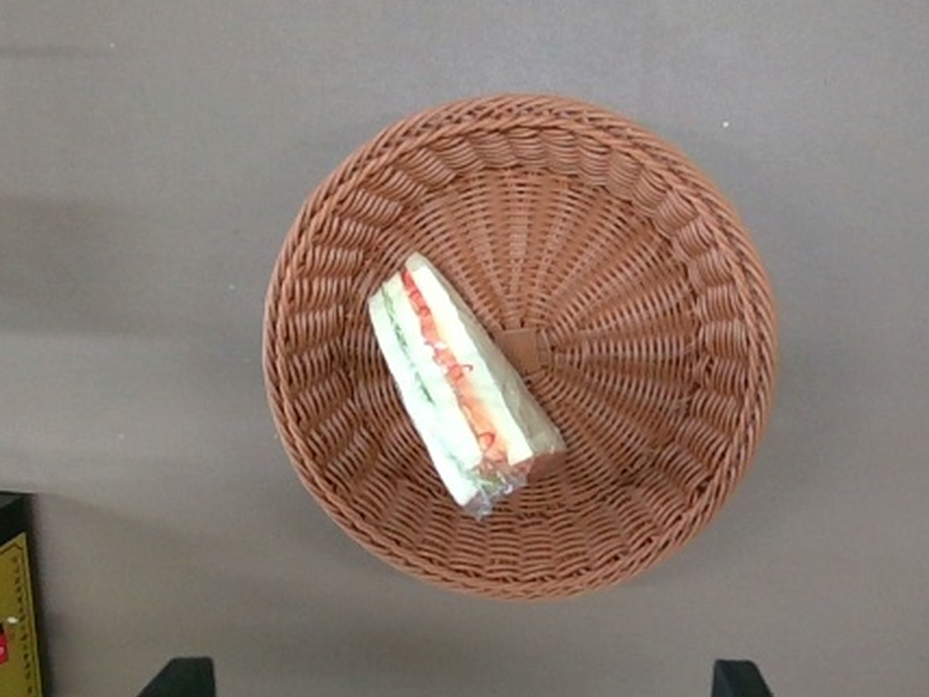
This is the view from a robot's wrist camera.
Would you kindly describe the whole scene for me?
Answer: A round, reddish-brown woven basket sits on a plain grey surface with a wrapped sandwich inside it. Two dark gripper tips show along the bottom edge of the view. Part of a black and yellow object is visible at the lower left.
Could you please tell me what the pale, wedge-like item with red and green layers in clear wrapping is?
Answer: It looks like a sandwich wrapped in clear plastic.
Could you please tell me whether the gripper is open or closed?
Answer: The gripper appears to be open, with its two dark fingertips set well apart.
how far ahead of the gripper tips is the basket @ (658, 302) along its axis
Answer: 35.9 centimetres
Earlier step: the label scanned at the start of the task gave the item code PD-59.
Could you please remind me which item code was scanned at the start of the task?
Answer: The item code scanned was PD-59.
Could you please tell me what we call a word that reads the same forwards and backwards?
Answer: A palindrome
